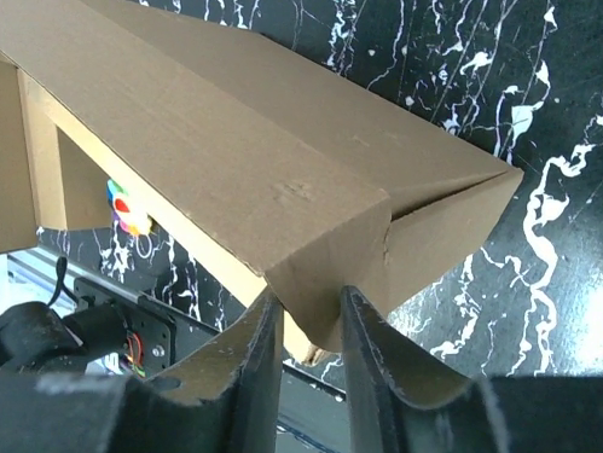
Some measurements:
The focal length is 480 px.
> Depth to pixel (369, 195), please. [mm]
145 mm
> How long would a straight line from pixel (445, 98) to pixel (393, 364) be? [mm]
286 mm
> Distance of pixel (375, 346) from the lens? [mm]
92 mm
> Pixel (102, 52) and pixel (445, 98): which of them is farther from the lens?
pixel (445, 98)
